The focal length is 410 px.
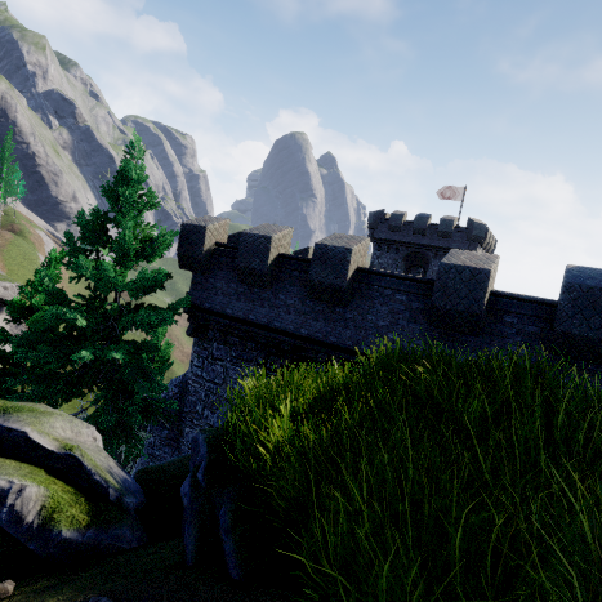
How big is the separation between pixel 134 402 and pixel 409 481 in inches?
480

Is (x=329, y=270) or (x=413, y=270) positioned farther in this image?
(x=413, y=270)

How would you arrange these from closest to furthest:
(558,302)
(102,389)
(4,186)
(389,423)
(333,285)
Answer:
1. (389,423)
2. (558,302)
3. (333,285)
4. (102,389)
5. (4,186)

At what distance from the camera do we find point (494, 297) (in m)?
10.9

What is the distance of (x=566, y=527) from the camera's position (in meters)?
1.96

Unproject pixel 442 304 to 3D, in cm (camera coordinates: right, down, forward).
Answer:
(386, 10, 1099)

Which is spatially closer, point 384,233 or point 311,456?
point 311,456

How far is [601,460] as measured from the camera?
3132 millimetres

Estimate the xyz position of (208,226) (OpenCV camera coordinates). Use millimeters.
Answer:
(-3419, -2785, 15518)

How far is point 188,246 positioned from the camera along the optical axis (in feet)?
52.1

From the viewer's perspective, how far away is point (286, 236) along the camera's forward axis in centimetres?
1463

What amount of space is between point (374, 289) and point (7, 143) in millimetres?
77018

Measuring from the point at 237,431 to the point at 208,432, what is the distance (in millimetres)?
989

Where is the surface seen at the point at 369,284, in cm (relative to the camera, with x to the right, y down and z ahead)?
(212, -52, 1258)

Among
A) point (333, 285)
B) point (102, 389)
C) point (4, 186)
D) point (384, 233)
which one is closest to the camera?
point (333, 285)

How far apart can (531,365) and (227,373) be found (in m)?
12.9

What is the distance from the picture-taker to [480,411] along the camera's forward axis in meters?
3.82

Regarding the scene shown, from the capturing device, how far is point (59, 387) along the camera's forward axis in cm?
1381

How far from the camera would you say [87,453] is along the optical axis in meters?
5.65

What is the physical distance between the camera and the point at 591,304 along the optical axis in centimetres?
927

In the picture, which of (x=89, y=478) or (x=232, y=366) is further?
(x=232, y=366)

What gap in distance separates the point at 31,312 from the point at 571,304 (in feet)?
63.6

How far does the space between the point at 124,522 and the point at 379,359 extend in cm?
383
